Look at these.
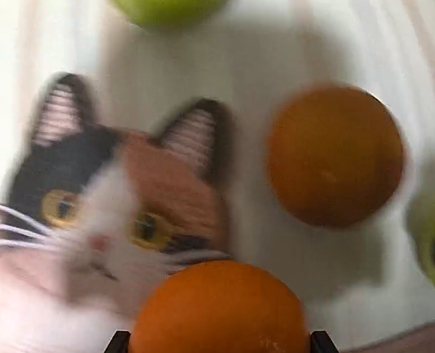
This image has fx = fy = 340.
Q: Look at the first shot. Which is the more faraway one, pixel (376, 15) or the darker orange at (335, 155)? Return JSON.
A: {"result": "pixel (376, 15)"}
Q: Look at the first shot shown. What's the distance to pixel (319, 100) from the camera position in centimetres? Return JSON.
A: {"result_cm": 10.9}
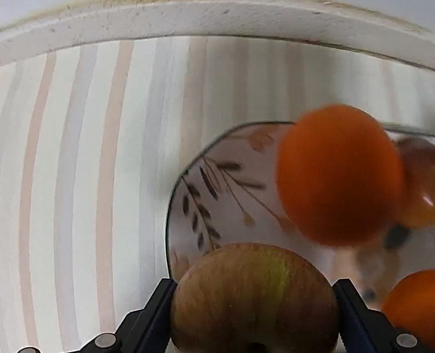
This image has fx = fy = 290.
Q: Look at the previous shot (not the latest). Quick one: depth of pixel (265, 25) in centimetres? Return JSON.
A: {"result_cm": 15.7}
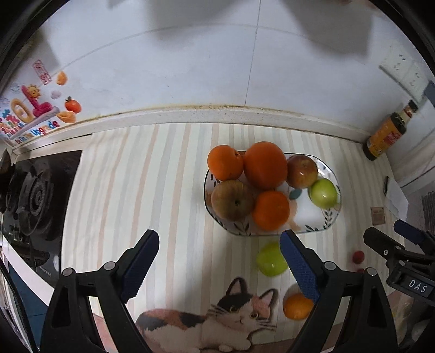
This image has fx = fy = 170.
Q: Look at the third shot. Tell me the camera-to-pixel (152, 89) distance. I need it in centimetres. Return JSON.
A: {"result_cm": 28.5}
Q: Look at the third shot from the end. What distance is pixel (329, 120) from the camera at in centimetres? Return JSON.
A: {"result_cm": 10.4}
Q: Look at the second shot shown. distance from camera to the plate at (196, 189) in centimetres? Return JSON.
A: {"result_cm": 19.4}
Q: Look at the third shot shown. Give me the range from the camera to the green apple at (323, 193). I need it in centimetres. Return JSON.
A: {"result_cm": 25.2}
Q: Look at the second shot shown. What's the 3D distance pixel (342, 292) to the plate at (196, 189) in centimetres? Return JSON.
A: {"result_cm": 12.2}
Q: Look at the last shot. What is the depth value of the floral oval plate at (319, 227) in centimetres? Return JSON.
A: {"result_cm": 25.9}
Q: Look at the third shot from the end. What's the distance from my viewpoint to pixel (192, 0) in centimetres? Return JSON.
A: {"result_cm": 12.0}
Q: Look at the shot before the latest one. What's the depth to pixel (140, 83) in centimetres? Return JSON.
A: {"result_cm": 22.8}
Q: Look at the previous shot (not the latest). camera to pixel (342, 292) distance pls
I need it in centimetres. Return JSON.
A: {"result_cm": 9.4}
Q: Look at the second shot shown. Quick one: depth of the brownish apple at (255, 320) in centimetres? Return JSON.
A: {"result_cm": 8.3}
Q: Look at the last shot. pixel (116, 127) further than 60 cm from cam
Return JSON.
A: {"result": false}
